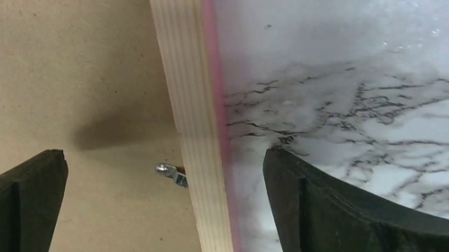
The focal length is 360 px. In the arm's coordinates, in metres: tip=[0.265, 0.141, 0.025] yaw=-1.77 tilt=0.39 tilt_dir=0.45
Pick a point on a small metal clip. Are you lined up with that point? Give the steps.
Small metal clip: pixel (173, 174)
Where the gripper would land: (170, 144)
Gap right in the picture ~ 0.001 m
Gap up in the picture ~ -0.017 m
Picture right, in the arm's axes = (cos(yaw), sin(yaw)) = (cos(-1.77), sin(-1.77)) = (-0.198, -0.980)
Picture up, in the arm's axes = (-sin(yaw), cos(yaw)) = (0.980, -0.198)
Move = gap right * picture right + gap up * picture up = 0.001 * (-0.198, -0.980) + (-0.017) * (0.980, -0.198) = (-0.017, 0.002) m
Goal = tip + move = (0.265, 0.141) + (-0.017, 0.002) = (0.248, 0.143) m
Distance to move = sqrt((-0.017)**2 + 0.002**2) = 0.017 m
Lined up (within 0.02 m)? 0.017 < 0.02, so yes
